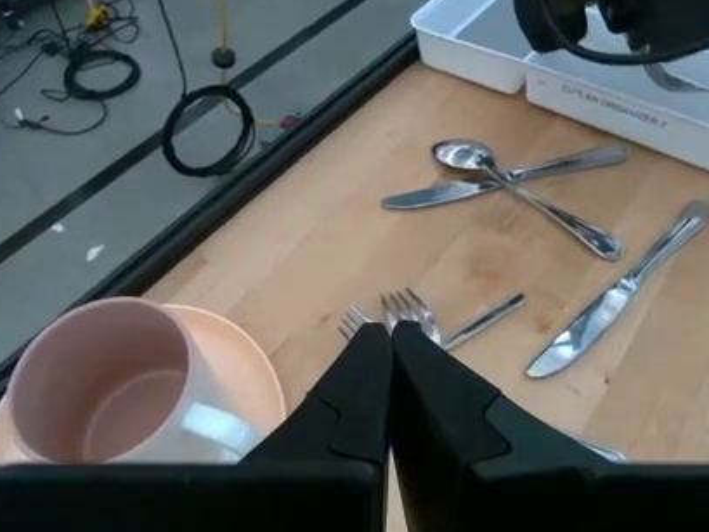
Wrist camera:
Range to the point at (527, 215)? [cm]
44.3 centimeters
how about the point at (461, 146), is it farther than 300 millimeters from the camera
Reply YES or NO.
YES
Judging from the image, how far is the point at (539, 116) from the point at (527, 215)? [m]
0.123 meters
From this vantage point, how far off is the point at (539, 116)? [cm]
51.2 centimeters
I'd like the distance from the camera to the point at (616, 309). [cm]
38.5 centimeters
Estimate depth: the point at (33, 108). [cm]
204.7 centimeters
